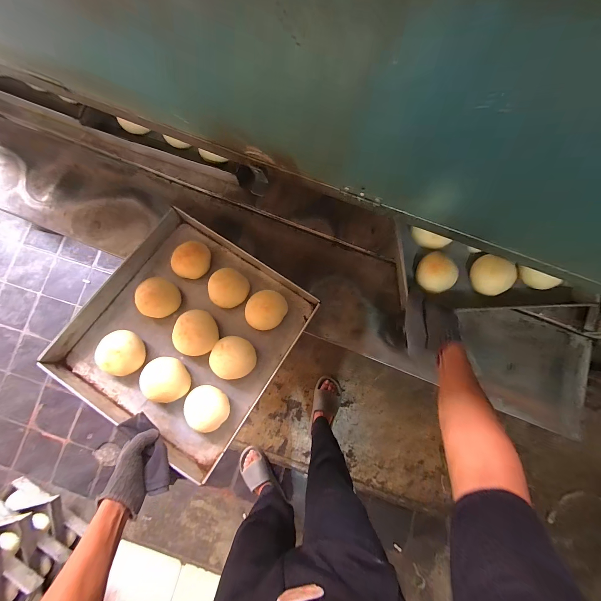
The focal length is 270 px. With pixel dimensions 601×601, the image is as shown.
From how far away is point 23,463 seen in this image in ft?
4.250

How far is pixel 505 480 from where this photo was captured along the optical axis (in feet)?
1.059

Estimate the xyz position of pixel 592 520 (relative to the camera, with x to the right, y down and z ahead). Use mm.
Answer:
(1282, 967, 1188)

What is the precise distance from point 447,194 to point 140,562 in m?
1.888

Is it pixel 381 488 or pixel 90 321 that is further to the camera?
pixel 381 488

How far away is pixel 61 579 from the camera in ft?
1.238

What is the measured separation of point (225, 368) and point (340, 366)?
31.02 inches

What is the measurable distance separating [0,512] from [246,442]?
1.034 m

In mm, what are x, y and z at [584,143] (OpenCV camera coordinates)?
(477, -264, 454)

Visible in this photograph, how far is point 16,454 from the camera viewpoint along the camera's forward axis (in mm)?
1301

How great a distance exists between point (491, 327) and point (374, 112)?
0.615 meters

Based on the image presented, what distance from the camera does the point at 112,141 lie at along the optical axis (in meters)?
0.783

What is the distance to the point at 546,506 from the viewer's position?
1.249m

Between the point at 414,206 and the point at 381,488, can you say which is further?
the point at 381,488

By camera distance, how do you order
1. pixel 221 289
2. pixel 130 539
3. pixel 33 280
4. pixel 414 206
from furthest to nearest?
pixel 33 280
pixel 130 539
pixel 414 206
pixel 221 289

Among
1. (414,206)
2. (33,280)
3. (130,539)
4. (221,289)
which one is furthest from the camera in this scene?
(33,280)

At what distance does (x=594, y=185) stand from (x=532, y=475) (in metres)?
1.503

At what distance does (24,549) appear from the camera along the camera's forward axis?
102.9cm

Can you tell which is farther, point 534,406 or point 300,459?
point 300,459

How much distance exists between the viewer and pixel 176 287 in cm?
67.2

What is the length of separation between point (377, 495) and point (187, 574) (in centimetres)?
89.3

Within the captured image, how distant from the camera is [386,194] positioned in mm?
741

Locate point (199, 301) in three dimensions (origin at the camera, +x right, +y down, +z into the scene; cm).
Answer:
(-25.8, 0.2, 69.0)
